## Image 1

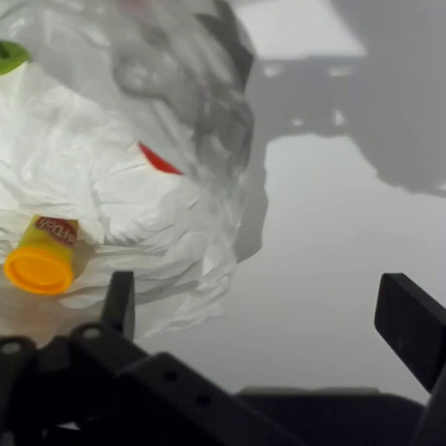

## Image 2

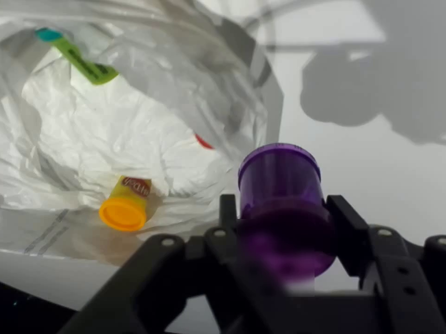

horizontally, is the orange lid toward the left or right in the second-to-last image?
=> left
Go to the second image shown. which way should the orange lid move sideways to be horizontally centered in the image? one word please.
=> right
